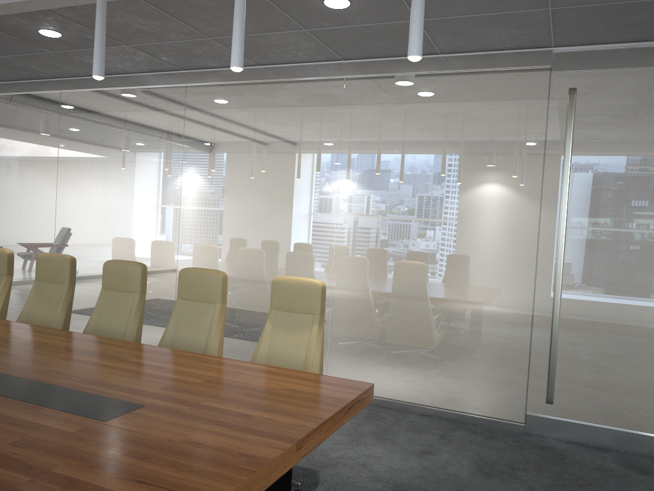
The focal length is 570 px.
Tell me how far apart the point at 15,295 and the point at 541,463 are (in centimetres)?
691

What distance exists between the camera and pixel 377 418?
5.39 m

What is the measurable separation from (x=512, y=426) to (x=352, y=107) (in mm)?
3476

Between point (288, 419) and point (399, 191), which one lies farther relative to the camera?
point (399, 191)

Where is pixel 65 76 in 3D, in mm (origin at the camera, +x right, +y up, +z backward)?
(-3348, 2162, -7250)

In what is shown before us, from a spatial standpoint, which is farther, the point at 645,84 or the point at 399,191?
the point at 399,191

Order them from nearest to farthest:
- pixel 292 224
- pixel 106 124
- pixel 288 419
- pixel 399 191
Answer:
pixel 288 419
pixel 399 191
pixel 292 224
pixel 106 124

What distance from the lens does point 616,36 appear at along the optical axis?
4.69m

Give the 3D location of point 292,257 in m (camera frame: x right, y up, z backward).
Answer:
(-0.38, -0.13, -6.12)

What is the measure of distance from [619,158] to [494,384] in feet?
7.58

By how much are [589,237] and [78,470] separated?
14.7 feet

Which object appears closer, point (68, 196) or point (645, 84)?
point (645, 84)

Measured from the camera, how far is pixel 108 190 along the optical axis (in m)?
7.12

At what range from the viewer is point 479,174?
534 cm

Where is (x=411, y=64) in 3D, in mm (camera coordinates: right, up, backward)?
(830, 1776, -5555)

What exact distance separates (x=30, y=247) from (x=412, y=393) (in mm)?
5477

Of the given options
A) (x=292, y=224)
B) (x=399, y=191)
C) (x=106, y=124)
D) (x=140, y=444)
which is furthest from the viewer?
(x=106, y=124)

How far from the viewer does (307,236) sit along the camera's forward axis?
6051 millimetres

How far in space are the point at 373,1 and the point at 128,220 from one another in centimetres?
421

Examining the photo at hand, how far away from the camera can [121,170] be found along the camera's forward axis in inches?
277

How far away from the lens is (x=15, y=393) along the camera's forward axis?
2.78 m

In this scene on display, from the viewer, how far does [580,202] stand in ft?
16.5

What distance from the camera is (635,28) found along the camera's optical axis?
448 cm
